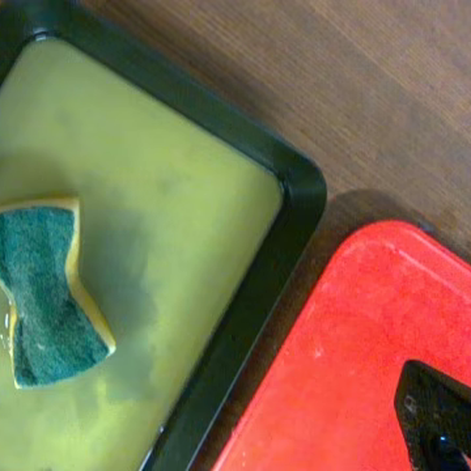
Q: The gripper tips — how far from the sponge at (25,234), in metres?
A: 0.142 m
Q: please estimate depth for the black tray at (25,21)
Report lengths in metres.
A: 0.213 m
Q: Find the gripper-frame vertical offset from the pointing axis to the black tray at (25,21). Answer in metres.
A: up 0.076 m
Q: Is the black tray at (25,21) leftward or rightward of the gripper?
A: left
